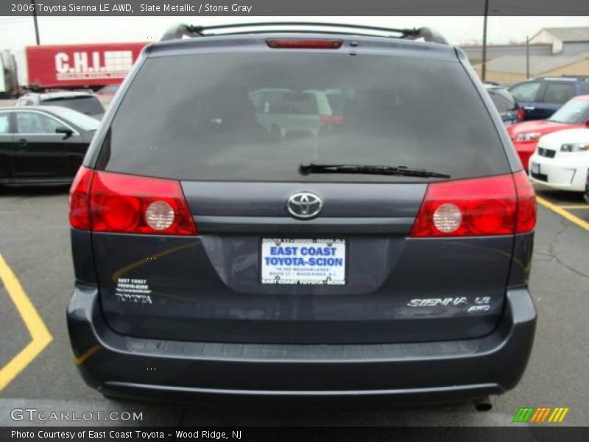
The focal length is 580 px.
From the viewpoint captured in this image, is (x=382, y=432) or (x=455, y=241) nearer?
(x=455, y=241)

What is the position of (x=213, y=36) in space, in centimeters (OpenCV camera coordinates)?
(-37, -84, 266)

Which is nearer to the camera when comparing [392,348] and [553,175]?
[392,348]

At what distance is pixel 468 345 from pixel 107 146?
5.39 ft

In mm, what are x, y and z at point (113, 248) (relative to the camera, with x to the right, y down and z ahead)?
(-707, 108, 2270)

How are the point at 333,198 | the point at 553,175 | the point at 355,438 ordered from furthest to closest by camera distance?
the point at 553,175
the point at 355,438
the point at 333,198

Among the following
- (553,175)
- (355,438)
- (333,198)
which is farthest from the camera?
(553,175)

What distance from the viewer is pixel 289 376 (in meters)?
2.21

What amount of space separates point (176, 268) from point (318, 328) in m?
0.60

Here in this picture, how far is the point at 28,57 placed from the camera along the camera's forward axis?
82.1ft

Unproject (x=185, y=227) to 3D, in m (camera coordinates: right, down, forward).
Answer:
(-0.41, 0.03, 2.21)

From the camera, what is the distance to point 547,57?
6994 centimetres

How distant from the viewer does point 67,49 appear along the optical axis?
80.4 ft

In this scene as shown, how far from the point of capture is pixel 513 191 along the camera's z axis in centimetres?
228

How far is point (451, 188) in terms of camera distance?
2.23 metres

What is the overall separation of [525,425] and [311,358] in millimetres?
1419

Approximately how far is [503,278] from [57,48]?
25.8 m

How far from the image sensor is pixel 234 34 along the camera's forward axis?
8.82ft

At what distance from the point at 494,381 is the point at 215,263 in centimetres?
120

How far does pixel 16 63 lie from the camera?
26.0m

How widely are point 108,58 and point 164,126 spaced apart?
79.2 ft

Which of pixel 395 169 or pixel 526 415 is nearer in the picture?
pixel 395 169

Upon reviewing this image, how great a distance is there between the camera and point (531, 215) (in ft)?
7.64
